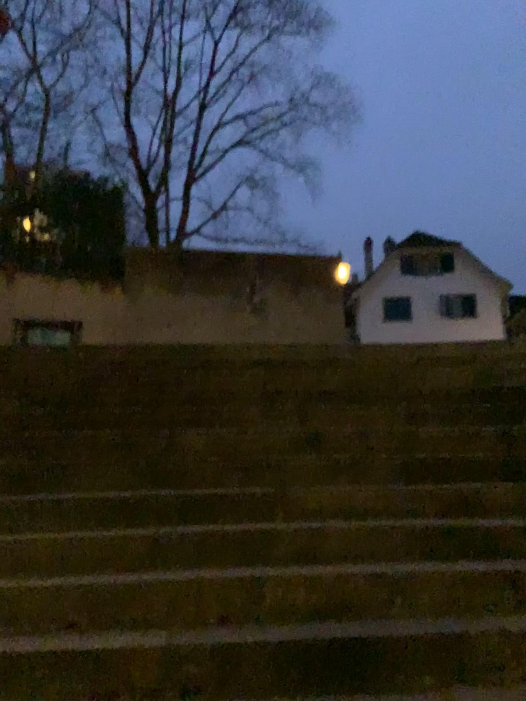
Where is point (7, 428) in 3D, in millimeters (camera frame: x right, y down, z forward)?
(-1568, 482, 4383)

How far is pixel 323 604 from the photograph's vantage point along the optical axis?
2821mm

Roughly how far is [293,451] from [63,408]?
159 centimetres

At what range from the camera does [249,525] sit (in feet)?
11.2

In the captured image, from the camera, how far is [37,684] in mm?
2412

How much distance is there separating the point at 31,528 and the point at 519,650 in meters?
2.17

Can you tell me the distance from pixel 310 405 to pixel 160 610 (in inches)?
92.1

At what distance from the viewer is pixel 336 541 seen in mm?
3275

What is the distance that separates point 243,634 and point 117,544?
0.87 m

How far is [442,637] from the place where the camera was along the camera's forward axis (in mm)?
2636

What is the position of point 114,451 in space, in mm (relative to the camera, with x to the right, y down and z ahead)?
(-864, 590, 4132)

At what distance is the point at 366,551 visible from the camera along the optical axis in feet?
10.5

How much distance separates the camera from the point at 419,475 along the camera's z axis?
12.6 ft

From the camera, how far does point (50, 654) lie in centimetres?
252

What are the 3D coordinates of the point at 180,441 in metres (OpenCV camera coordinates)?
(-0.50, 0.55, 4.30)

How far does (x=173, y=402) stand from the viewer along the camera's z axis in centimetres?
493
